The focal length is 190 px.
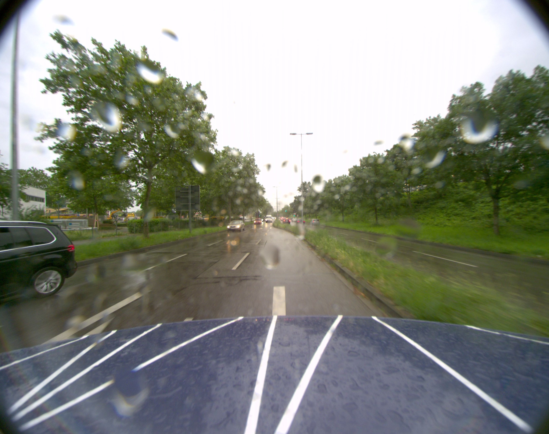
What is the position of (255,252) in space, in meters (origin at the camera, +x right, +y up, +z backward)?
(-1.01, -1.66, -9.54)

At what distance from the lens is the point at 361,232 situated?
74.4 ft

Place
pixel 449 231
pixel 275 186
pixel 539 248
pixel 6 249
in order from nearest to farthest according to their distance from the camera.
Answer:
pixel 6 249, pixel 539 248, pixel 449 231, pixel 275 186

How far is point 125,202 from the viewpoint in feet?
108

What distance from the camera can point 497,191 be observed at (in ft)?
40.5

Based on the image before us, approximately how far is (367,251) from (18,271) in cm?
914

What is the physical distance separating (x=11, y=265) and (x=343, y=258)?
24.9 feet

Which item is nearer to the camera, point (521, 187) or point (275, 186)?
point (521, 187)

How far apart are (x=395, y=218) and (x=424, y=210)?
12.7 ft

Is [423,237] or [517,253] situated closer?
[517,253]

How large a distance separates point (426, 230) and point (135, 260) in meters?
22.5

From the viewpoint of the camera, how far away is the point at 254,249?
10.7m

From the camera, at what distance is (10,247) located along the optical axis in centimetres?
378

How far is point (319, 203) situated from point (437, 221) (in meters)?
35.0

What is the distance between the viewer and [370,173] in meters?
24.2

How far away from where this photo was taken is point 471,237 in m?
13.0

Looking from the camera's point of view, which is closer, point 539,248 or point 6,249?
point 6,249

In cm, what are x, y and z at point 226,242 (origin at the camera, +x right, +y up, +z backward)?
(-361, -169, -1430)

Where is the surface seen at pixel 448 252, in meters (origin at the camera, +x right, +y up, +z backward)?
(10.13, -1.97, -11.26)

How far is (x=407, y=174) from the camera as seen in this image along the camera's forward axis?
90.5 feet

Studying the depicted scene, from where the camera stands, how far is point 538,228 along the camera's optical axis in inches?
489

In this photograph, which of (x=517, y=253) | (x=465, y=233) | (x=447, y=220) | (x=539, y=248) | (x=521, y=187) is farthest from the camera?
(x=447, y=220)

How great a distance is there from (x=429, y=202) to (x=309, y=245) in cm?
2799
